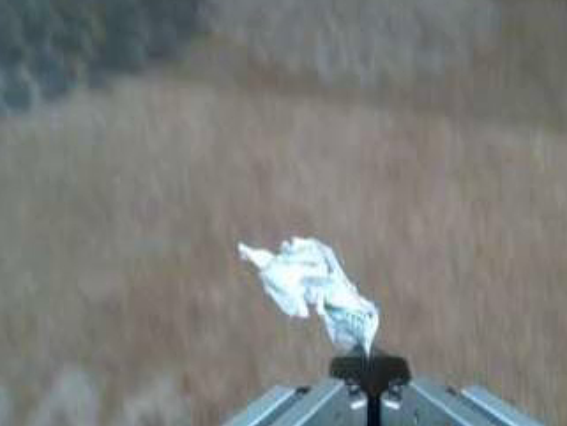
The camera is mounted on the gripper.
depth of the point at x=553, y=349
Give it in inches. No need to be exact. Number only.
12
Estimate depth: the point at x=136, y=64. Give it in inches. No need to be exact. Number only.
21
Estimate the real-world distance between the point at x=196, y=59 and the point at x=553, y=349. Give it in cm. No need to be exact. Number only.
36
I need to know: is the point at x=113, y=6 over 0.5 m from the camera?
Yes.
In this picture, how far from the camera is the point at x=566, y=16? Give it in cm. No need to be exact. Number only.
60
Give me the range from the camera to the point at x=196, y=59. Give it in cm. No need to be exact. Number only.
53
